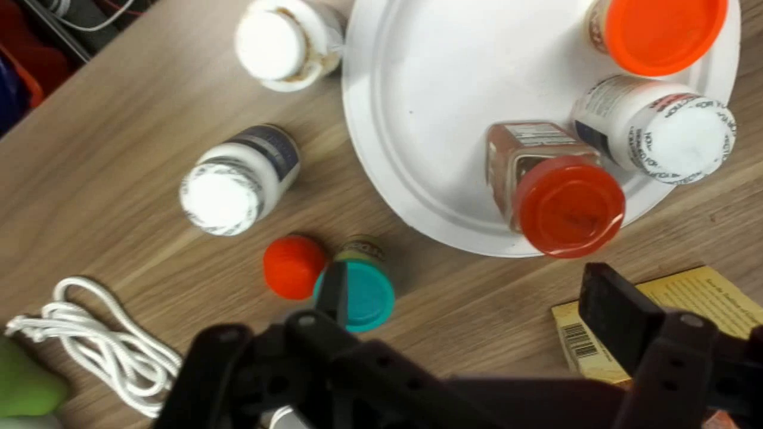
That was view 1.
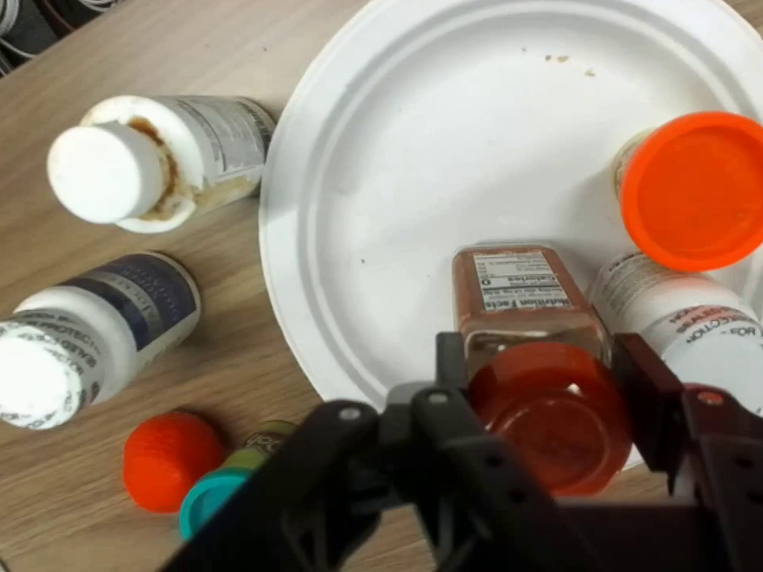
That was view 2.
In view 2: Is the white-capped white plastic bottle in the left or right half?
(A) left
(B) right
A
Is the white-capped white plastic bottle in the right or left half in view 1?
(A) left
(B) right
B
